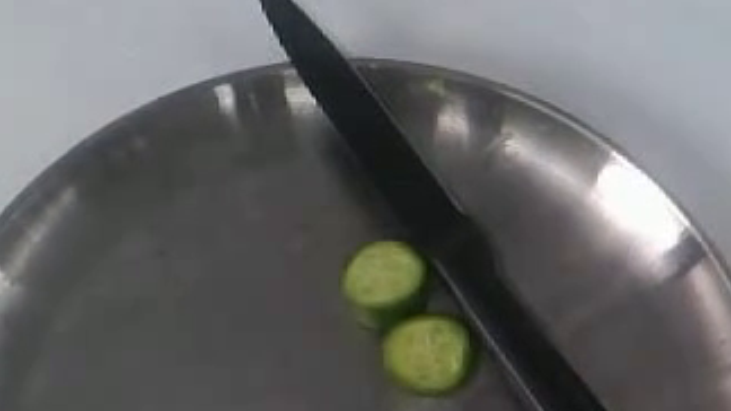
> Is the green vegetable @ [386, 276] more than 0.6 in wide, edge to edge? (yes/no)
yes
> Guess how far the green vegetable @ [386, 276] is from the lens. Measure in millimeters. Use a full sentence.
The green vegetable @ [386, 276] sits 358 mm from the camera.
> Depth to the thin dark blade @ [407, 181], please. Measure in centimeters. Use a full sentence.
The camera sees the thin dark blade @ [407, 181] at a depth of 36.9 cm.
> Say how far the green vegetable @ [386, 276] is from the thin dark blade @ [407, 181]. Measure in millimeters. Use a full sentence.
In the real scene, the green vegetable @ [386, 276] and the thin dark blade @ [407, 181] are separated by 34 mm, point to point.
